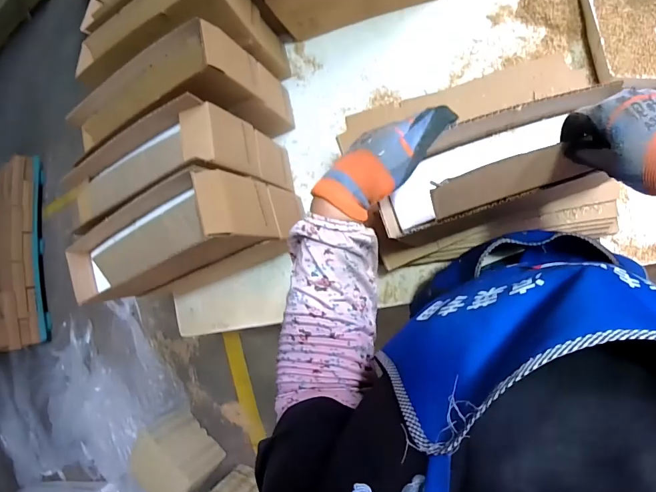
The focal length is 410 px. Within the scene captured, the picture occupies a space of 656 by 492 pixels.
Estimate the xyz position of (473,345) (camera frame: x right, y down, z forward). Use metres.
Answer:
(0.092, 0.064, 0.247)

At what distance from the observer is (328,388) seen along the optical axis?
0.360m

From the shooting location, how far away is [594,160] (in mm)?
262

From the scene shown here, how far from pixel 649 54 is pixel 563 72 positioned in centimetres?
19.1

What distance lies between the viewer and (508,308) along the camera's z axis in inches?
9.87

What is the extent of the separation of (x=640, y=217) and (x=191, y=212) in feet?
2.253

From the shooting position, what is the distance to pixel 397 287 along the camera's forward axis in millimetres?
687

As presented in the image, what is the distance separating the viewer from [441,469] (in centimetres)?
18.8

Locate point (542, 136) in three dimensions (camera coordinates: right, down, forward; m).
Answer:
(0.237, -0.132, 0.413)

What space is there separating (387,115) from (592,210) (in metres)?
0.336

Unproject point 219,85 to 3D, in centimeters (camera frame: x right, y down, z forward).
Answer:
(-15.8, -21.0, 50.9)

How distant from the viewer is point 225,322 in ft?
2.606

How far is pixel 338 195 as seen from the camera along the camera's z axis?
34.7cm

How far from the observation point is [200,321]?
32.08 inches

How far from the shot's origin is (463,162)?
441 millimetres
